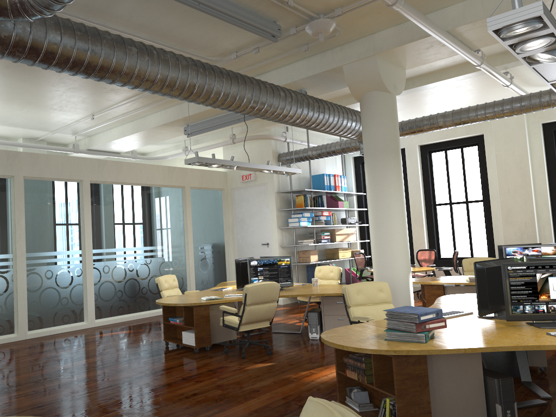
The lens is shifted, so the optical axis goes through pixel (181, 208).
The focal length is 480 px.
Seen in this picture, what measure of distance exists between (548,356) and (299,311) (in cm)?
499

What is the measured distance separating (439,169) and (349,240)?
26.1 ft

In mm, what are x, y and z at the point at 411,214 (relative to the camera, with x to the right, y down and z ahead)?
(6270, 170, 13125)

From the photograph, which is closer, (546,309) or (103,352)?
(546,309)

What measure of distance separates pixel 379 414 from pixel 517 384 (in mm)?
2167

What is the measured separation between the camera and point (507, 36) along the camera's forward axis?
10.6ft

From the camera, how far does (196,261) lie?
1215 cm

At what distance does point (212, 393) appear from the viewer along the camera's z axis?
16.8 feet

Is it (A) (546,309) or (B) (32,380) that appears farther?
(B) (32,380)

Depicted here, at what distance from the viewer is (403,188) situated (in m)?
7.06

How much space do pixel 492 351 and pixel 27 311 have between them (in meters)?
7.57

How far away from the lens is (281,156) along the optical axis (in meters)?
12.1

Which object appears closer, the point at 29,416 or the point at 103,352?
the point at 29,416

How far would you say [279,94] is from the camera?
6.72 meters

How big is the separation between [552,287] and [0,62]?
7.21 metres

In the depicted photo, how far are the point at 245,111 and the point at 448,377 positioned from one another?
156 inches

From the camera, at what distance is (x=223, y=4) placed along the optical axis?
5547 millimetres

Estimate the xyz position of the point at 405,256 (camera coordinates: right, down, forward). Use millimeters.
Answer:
(3217, 692, 6930)

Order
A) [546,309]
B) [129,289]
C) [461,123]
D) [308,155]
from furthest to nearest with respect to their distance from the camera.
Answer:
[308,155] > [129,289] > [461,123] > [546,309]

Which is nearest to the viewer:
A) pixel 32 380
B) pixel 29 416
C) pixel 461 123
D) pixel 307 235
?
pixel 29 416

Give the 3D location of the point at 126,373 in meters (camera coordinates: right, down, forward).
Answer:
(-0.71, 2.09, 6.12)

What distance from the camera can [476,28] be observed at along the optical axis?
241 inches

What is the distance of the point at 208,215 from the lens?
12.6 m
